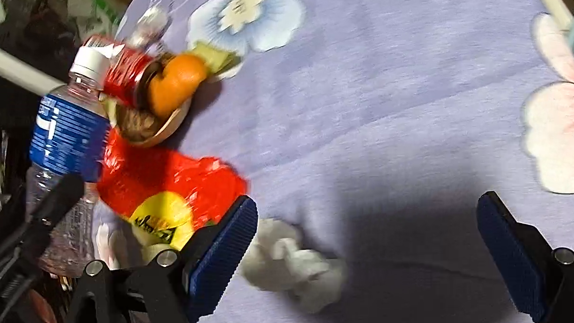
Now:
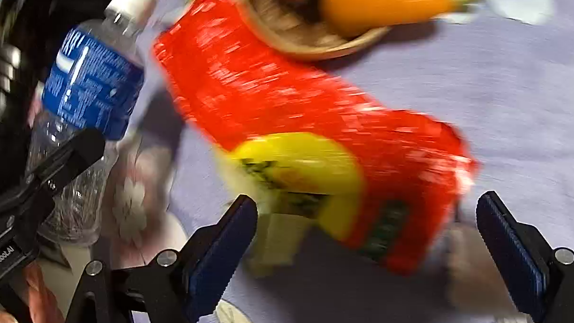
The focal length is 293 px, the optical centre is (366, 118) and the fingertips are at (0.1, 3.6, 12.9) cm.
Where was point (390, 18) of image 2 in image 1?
[177, 100]
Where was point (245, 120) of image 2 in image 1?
[131, 196]
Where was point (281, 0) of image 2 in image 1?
[141, 108]
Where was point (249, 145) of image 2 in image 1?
[136, 210]
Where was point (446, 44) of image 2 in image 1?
[227, 96]
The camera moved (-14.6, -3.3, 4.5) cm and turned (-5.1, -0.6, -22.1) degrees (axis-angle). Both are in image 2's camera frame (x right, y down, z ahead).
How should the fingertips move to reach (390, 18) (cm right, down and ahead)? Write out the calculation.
Same point in image 1: (177, 100)
Lens distortion: too large to triangulate
Estimated depth ≈ 15.0 cm
Right of the camera ≈ 1.3 cm
Down from the camera ≈ -5.3 cm
Offset = (right, down, depth) − fingertips = (1.3, -5.3, 15.0) − (0.1, 3.6, 12.9) = (1.2, -8.9, 2.1) cm
Between the fingers? no
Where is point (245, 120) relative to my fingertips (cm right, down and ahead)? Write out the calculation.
Same point in image 1: (131, 196)
Lens distortion: too large to triangulate
Estimated depth ≈ 15.1 cm
Right of the camera ≈ -6.6 cm
Down from the camera ≈ 0.1 cm
Offset = (right, down, depth) − fingertips = (-6.6, 0.1, 15.1) − (0.1, 3.6, 12.9) = (-6.7, -3.5, 2.2) cm
Between the fingers? no
